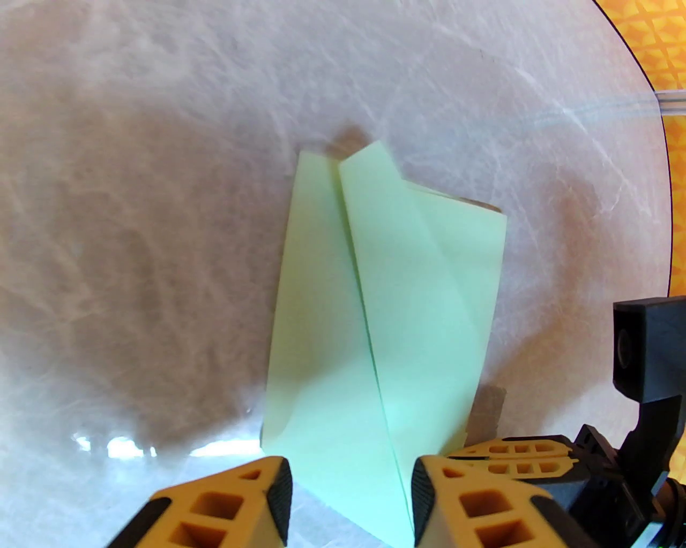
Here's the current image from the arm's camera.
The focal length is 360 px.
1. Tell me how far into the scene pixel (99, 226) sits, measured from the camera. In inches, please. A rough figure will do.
About 3 in from the camera.
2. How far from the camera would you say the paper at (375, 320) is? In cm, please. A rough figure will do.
It's about 12 cm away.
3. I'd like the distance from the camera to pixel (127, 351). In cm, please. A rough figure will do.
It's about 9 cm away.
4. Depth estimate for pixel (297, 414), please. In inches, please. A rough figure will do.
Its depth is about 5 in.
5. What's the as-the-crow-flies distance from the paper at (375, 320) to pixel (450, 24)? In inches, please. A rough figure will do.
Approximately 5 in.
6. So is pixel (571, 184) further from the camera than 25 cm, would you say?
No.
